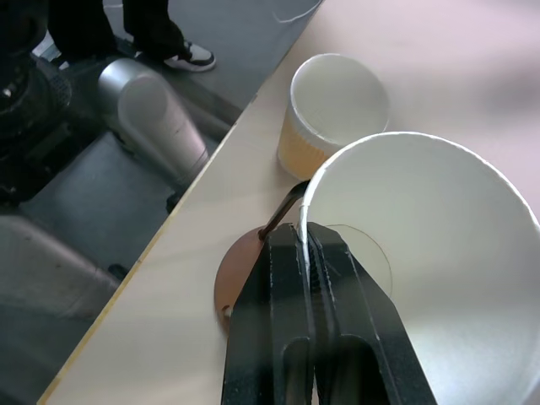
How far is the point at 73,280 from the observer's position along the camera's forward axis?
41.2 cm

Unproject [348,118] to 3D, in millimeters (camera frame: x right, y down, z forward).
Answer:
(64, -64, 254)

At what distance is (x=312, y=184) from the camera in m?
0.093

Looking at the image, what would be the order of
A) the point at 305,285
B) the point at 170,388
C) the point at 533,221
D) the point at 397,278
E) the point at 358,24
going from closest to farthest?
the point at 305,285
the point at 533,221
the point at 397,278
the point at 170,388
the point at 358,24

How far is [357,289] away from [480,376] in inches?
2.47

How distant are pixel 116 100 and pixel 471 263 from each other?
36.8 cm

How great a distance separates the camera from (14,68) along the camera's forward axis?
0.913ft

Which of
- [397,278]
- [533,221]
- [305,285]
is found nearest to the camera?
[305,285]

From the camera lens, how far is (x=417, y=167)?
11.2cm

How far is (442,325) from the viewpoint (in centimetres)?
11.9

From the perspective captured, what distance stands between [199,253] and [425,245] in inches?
6.75

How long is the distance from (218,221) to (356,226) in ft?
0.470

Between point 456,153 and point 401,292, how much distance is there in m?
0.071

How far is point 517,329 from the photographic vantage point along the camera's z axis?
9.6 centimetres

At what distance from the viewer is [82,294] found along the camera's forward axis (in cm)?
42.5

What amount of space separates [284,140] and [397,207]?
151 mm

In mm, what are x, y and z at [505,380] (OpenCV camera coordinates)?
(66, 49, 90)

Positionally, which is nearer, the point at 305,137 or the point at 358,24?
the point at 305,137

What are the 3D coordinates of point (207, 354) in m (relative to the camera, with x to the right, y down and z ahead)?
(-0.042, 0.109, 0.237)

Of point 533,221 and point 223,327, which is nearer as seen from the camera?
point 533,221

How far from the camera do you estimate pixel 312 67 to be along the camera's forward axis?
0.242m

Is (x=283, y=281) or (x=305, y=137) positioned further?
(x=305, y=137)

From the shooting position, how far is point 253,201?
0.281m
